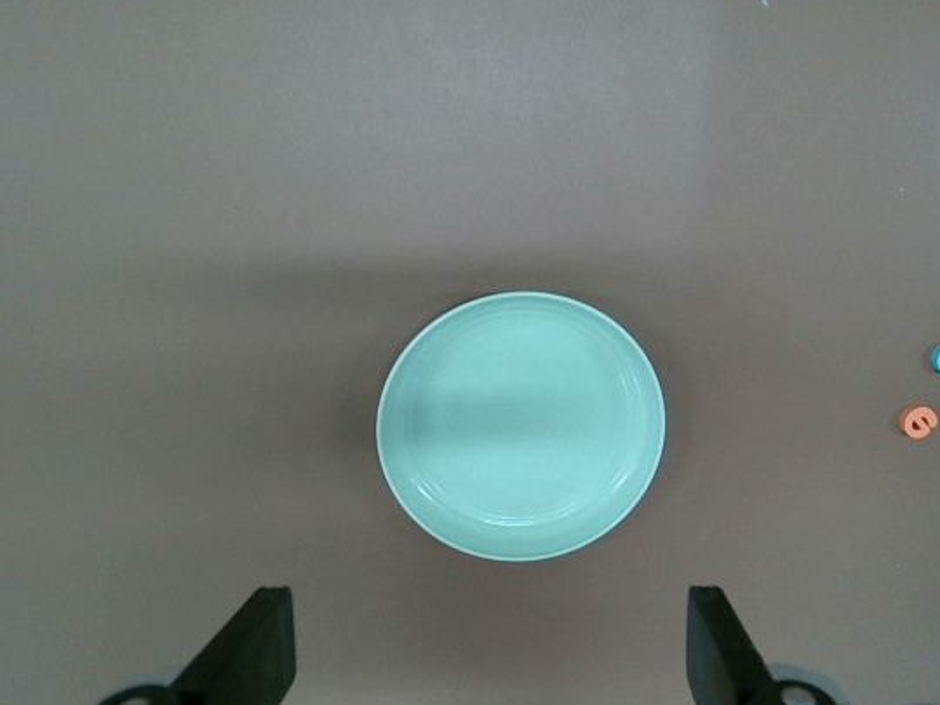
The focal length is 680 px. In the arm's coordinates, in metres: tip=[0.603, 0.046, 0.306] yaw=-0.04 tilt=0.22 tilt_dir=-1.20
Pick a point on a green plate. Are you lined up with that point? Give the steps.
Green plate: pixel (521, 427)
Spot straight below the gripper: (479, 313)
Offset right in the image ≈ 0.026 m
Offset up in the image ≈ -0.085 m
Image right, in the arm's axes = (cos(yaw), sin(yaw)) = (cos(-0.04), sin(-0.04)) = (0.999, -0.040)
Image up, in the arm's axes = (-sin(yaw), cos(yaw)) = (0.040, 0.999)
Move = offset right · image right + offset up · image up = 0.026 · (0.999, -0.040) + (-0.085) · (0.040, 0.999) = (0.023, -0.086) m
Goal = tip + move = (0.603, 0.046) + (0.023, -0.086) = (0.626, -0.040) m
Length of the move = √(0.023² + (-0.086)²) = 0.089 m
Lined up (within 0.02 m)? 0.089 ≥ 0.02, so no
